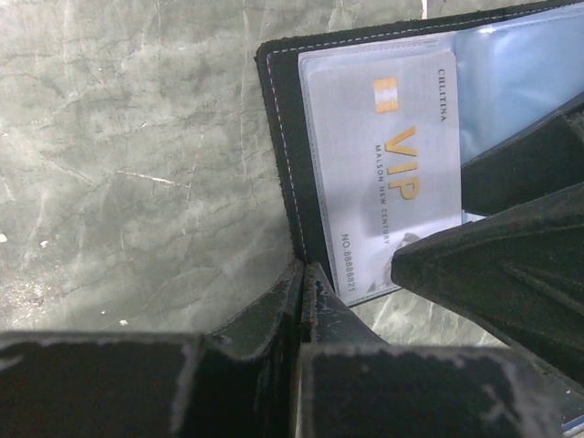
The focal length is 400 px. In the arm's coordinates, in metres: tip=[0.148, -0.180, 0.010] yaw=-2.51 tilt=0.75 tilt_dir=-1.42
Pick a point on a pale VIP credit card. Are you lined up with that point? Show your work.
Pale VIP credit card: pixel (380, 104)
Where the gripper would land, going straight down: (301, 263)
Error right in the picture ≈ 0.025 m
Error up in the picture ≈ 0.060 m
Picture right, in the arm's axes = (cos(yaw), sin(yaw)) = (cos(-2.51), sin(-2.51)) = (-0.807, -0.590)
Picture up, in the arm's axes = (-sin(yaw), cos(yaw)) = (0.590, -0.807)
Move = error right × picture right + error up × picture up = 0.025 × (-0.807, -0.590) + 0.060 × (0.590, -0.807) = (0.015, -0.063) m
New position = tip + move = (0.148, -0.180) + (0.015, -0.063) = (0.163, -0.243) m
Length of the move = √(0.015² + (-0.063)²) = 0.065 m
Lined up (within 0.02 m)? 0.065 ≥ 0.02, so no
